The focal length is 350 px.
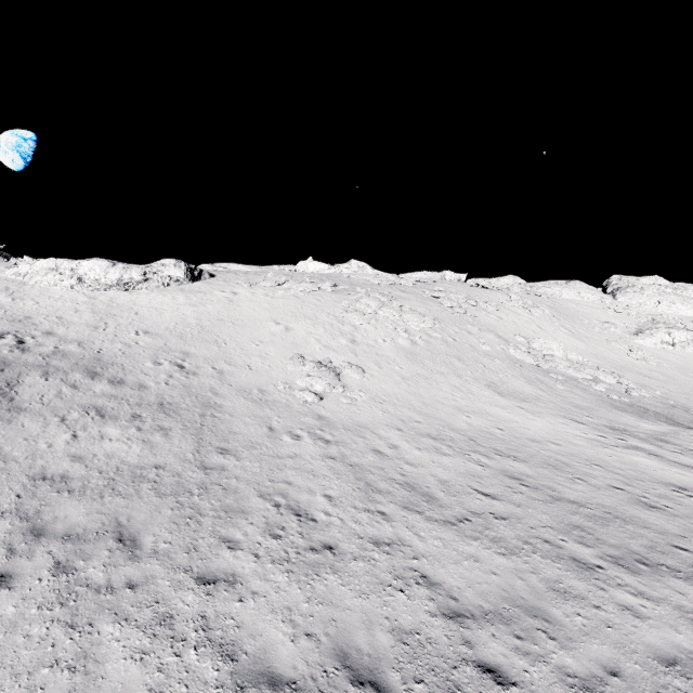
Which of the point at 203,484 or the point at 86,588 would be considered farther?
the point at 203,484

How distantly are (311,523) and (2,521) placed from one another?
694cm

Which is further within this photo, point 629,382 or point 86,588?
point 629,382

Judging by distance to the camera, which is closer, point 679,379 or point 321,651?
point 321,651

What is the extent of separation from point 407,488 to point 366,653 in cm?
545

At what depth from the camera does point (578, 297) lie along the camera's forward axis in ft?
178

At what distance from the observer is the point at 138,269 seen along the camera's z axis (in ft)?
96.4

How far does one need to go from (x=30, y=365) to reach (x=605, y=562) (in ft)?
71.8

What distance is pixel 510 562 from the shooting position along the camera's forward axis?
880 cm

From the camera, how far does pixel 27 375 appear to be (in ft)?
46.6

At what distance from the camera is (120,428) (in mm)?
12102

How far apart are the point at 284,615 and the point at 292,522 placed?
253 centimetres

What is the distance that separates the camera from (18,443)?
10.3 metres

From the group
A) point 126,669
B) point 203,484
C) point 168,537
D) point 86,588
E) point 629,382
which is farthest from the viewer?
point 629,382

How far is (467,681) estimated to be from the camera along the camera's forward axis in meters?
5.96

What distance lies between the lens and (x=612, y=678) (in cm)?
630

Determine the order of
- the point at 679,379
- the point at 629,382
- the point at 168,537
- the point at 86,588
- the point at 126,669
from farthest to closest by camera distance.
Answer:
1. the point at 679,379
2. the point at 629,382
3. the point at 168,537
4. the point at 86,588
5. the point at 126,669

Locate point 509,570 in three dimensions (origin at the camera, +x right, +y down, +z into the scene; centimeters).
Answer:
(402, 552, 855)

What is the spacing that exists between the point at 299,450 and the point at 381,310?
720 inches

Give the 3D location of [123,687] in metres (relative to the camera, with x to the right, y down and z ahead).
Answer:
(-3.36, 5.15, 5.24)

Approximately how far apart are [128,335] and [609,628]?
918 inches

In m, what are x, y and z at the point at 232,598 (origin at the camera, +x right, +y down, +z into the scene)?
(-2.27, 4.99, 6.87)

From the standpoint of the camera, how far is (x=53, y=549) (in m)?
7.30
